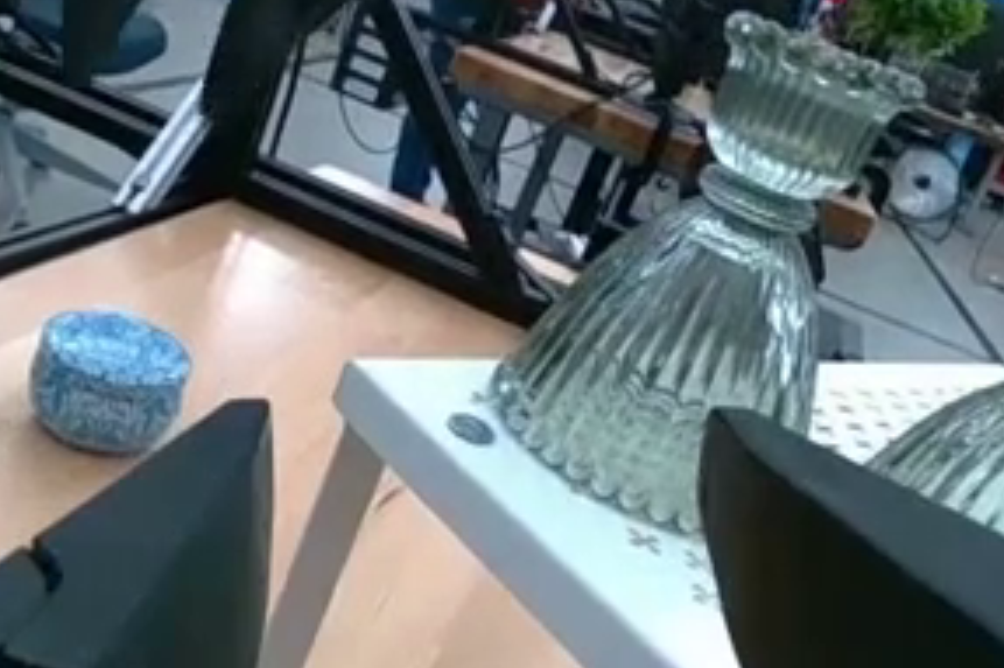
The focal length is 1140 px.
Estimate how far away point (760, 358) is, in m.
0.218
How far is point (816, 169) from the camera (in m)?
0.215
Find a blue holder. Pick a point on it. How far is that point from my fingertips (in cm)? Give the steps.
Where the fingertips would meet: at (503, 460), depth ≈ 10.9 cm
Blue holder: at (106, 361), depth ≈ 44.6 cm
Ahead = object depth - fingertip depth = 44.6 - 10.9 = 33.7 cm
Right of the fingertips ≈ -12.3 cm
Down from the fingertips ≈ 1.9 cm
Total distance = sqrt(ahead^2 + right^2 + down^2) = sqrt(33.7^2 + (-12.3)^2 + 1.9^2) = 35.9 cm
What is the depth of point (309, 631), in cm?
26.6
